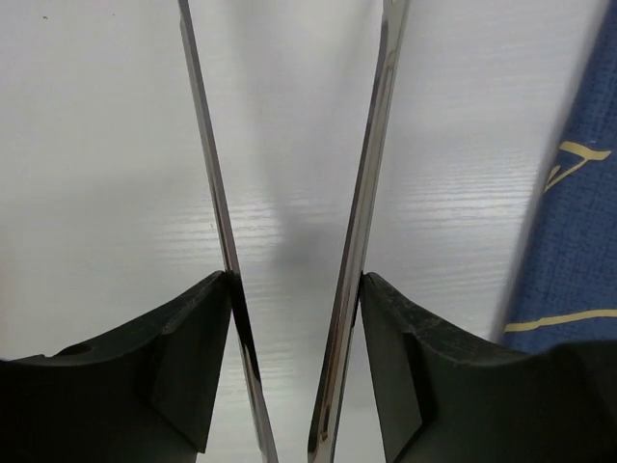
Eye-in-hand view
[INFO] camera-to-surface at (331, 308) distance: 20.1 cm.
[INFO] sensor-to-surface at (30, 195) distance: 21.2 cm.
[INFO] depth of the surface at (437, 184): 19.1 cm.
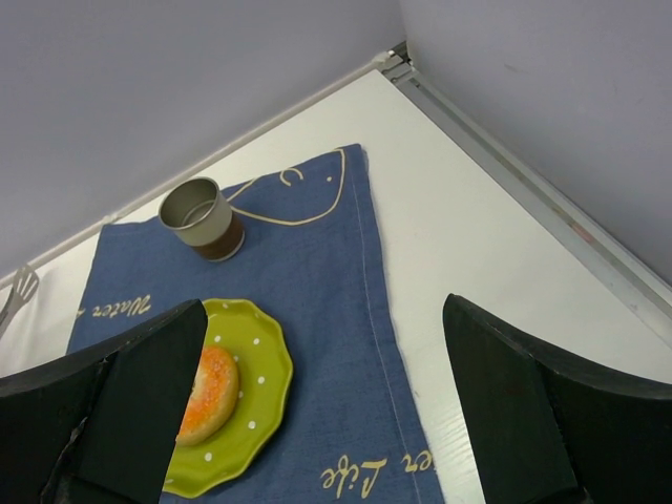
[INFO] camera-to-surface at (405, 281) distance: 42.7 cm.
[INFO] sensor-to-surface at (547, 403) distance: 7.3 cm.
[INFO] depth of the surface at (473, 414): 11.6 cm.
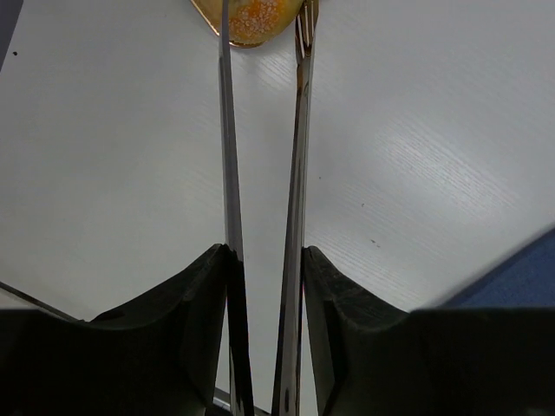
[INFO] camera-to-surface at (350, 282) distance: 9.7 cm.
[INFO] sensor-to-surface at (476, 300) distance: 33.4 cm.
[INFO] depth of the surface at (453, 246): 32.4 cm.
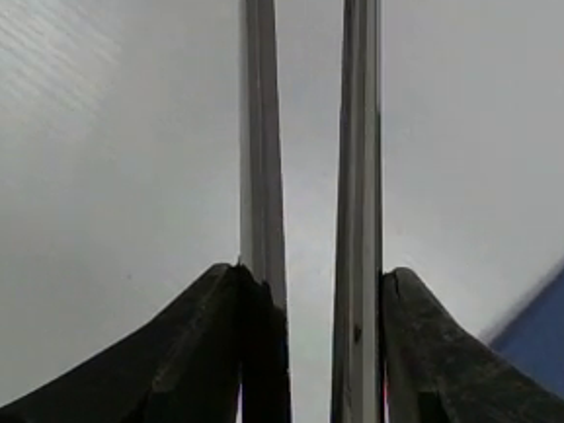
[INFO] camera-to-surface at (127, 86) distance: 36.7 cm.
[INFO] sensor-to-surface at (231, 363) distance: 10.7 cm.
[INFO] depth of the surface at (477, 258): 44.5 cm.
